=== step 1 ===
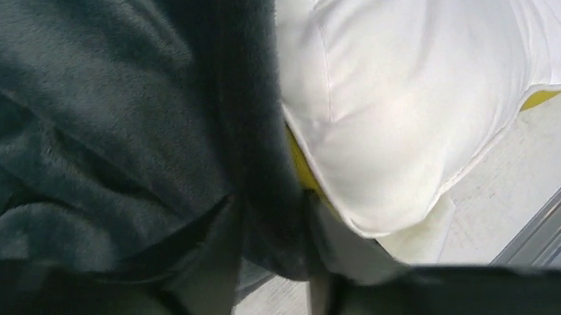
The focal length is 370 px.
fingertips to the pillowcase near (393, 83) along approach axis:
1 in
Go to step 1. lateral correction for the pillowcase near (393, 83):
right
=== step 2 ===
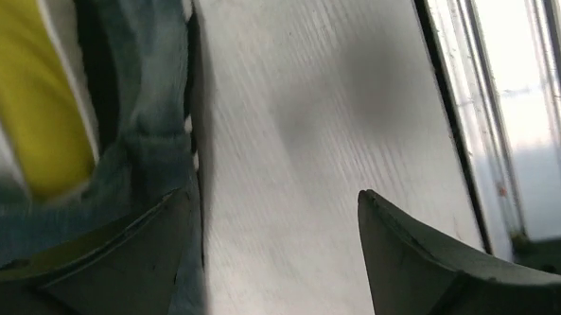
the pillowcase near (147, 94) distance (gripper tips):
4 in
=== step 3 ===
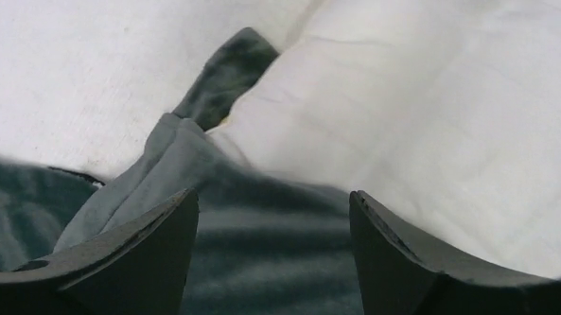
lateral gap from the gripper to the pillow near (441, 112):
right 5 in
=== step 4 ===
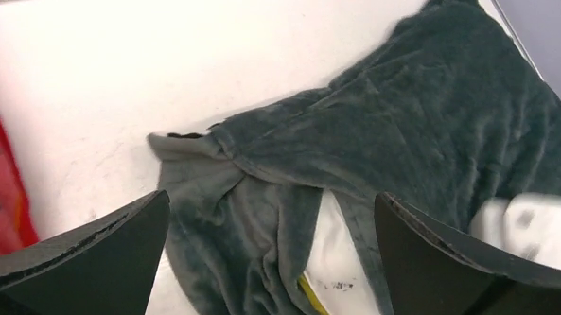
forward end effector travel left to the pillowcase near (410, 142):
9 in
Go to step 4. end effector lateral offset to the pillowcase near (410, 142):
right 6 in
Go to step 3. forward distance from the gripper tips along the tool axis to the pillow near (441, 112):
5 in
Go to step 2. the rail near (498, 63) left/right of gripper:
right
